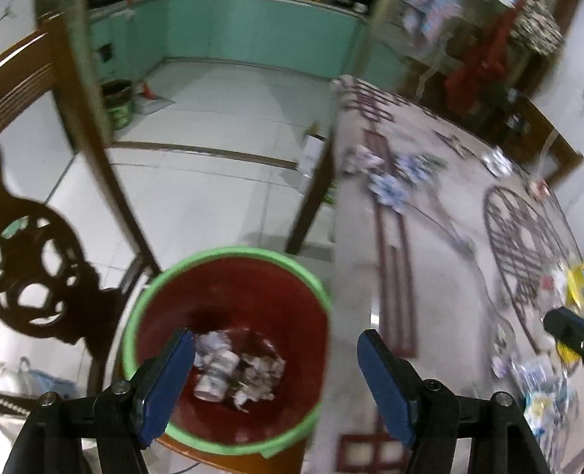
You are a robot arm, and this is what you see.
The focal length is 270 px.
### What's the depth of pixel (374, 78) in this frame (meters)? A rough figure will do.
Pixel (374, 78) appears at a camera distance of 1.02 meters.

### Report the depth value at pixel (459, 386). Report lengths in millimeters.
The z-distance from the camera to pixel (459, 386) is 214 millimeters.

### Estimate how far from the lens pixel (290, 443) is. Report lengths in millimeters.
The distance between the lens and pixel (290, 443) is 224 millimeters.

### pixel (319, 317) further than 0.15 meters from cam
Yep.

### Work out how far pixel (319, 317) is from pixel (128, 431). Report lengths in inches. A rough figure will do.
distance from pixel (319, 317) to pixel (128, 431) is roughly 11 inches

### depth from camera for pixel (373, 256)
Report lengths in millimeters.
The distance from the camera to pixel (373, 256) is 277 millimeters.

